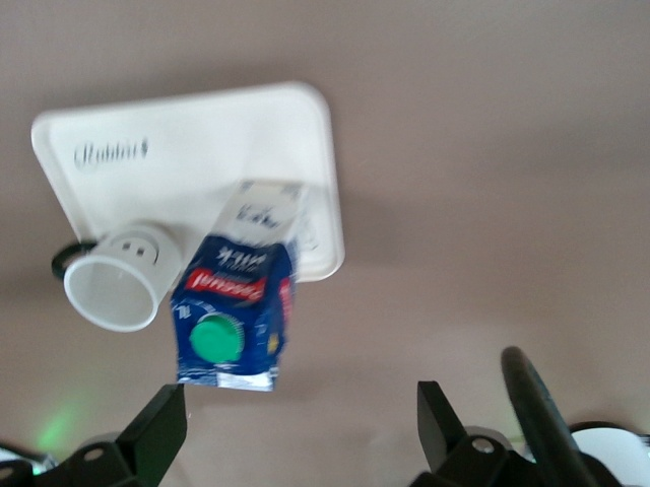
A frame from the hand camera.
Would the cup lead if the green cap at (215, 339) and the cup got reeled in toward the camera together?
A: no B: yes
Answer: A
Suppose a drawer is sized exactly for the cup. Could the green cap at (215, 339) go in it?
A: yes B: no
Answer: A
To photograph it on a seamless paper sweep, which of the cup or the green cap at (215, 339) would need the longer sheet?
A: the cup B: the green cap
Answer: A
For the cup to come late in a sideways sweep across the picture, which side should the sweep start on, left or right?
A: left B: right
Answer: B
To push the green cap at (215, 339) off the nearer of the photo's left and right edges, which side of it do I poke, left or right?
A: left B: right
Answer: B
